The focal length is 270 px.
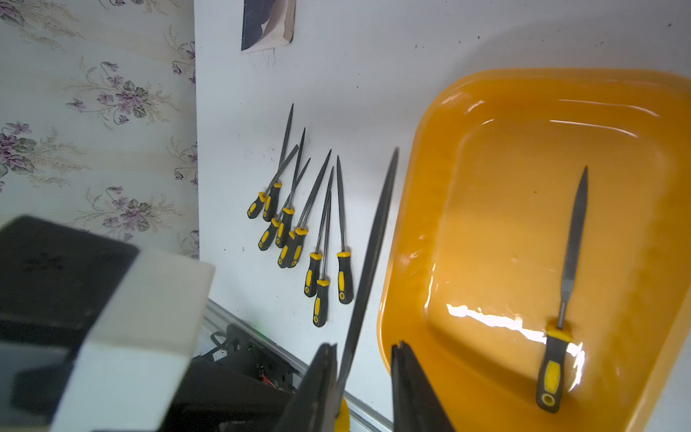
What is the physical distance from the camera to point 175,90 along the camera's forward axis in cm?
64.3

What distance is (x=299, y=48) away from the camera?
0.377 metres

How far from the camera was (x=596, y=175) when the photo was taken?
0.609 ft

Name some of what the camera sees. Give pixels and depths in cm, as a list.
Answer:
- box (502, 230): 22.8 cm

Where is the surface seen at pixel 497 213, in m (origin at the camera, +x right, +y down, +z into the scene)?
(0.132, -0.002, 0.230)

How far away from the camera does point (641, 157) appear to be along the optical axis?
17.0 centimetres

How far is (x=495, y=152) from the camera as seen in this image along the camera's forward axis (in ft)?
0.744

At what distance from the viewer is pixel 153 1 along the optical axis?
594mm

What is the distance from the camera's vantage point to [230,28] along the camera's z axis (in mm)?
495

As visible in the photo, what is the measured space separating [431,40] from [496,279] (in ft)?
0.720

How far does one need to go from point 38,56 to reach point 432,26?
0.685 m

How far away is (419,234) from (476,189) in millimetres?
64

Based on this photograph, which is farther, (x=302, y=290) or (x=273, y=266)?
(x=273, y=266)

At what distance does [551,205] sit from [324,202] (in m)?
0.252

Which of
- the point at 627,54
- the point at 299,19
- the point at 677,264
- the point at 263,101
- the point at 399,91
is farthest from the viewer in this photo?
the point at 263,101

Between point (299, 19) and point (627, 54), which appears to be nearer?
point (627, 54)

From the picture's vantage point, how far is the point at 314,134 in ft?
1.221

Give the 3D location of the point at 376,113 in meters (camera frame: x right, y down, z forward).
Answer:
(0.036, -0.109, 0.304)
